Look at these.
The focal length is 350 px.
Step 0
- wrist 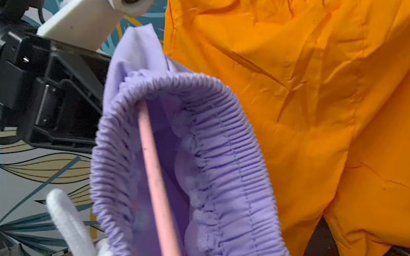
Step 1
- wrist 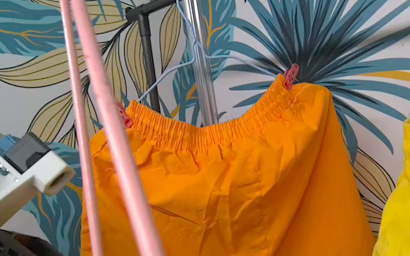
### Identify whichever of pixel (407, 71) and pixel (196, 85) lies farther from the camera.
pixel (196, 85)

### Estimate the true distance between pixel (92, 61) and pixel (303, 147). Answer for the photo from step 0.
36.7 cm

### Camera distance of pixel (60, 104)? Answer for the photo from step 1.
75.6 cm

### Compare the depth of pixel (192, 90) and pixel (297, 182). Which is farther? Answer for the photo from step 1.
pixel (192, 90)

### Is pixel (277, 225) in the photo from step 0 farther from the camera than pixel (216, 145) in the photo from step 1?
no

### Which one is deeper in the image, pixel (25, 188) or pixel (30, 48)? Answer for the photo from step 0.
pixel (25, 188)

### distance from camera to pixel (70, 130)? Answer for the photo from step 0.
26.5 cm

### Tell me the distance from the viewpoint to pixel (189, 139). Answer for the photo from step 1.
54.6 cm

